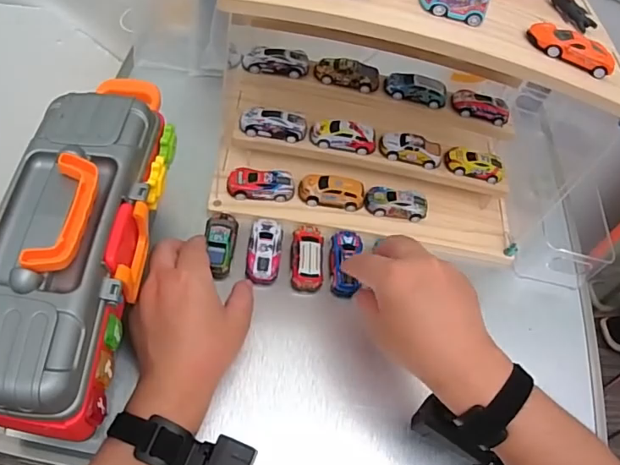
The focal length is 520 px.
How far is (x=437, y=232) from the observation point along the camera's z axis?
54.0 cm

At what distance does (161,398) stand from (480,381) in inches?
9.08

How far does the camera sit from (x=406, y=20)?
32.8 cm

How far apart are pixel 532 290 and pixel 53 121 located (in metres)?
0.51

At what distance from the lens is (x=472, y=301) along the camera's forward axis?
381 mm

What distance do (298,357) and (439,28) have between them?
0.29 meters

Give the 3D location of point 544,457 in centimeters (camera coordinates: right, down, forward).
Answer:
(17.0, 15.6, 32.1)

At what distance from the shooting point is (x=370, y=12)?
12.82 inches

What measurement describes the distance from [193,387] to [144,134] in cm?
20.2

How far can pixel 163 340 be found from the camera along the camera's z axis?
369 millimetres

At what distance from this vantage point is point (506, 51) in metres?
0.34

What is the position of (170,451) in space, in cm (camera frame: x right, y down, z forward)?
(-9.9, 14.9, 32.9)

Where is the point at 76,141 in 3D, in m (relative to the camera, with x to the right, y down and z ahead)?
(-0.177, -0.075, 0.367)

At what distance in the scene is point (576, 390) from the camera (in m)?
0.48

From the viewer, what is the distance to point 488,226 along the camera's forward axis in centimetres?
55.7

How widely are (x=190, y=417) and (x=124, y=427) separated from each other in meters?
0.05

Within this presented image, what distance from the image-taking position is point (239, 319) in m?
0.40
